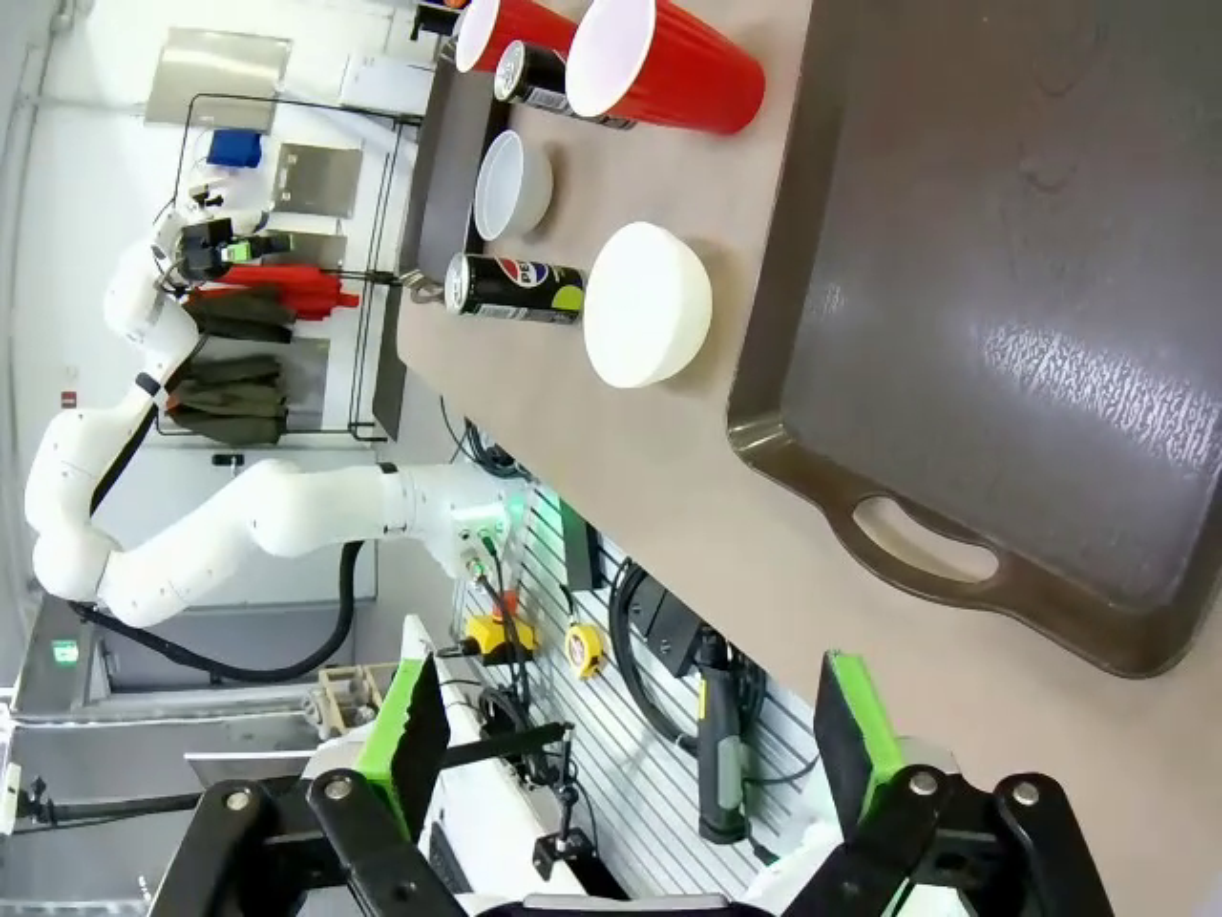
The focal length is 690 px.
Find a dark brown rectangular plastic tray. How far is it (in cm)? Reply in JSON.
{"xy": [982, 348], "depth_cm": 29.3}
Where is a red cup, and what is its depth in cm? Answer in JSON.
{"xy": [646, 62], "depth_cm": 34.4}
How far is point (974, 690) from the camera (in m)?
0.30
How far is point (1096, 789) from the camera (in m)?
0.23
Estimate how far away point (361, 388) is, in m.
4.38
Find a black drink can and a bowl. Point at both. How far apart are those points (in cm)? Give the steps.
Black drink can: at (499, 287), depth ≈ 54.9 cm
Bowl: at (646, 314), depth ≈ 44.2 cm
Gap in the image plane ≈ 12.5 cm
Depth gap = 54.9 - 44.2 = 10.7 cm
Distance = √(gap in the image plane² + depth gap²) = √(12.5² + 10.7²) = 16.5 cm
